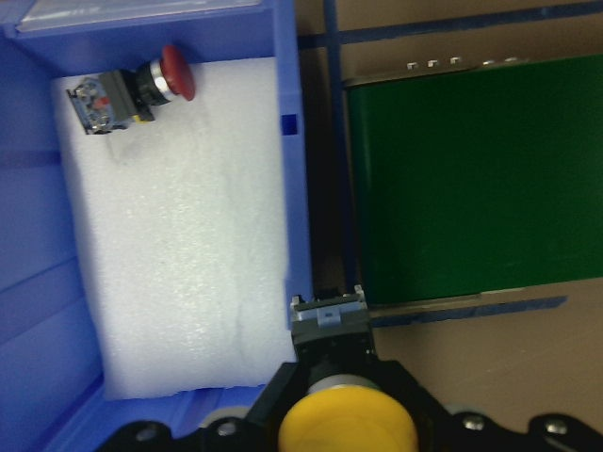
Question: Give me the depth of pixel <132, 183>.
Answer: Approximately 0.34 m.

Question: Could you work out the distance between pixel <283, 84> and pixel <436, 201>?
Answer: The distance is about 0.14 m.

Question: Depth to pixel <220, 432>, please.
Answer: Looks like 0.11 m.

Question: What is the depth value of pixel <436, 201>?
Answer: 0.30 m, roughly.

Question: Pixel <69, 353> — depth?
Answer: Close to 0.33 m.

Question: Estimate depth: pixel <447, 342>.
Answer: I'd estimate 0.39 m.

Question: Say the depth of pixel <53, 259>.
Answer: Somewhere near 0.33 m.

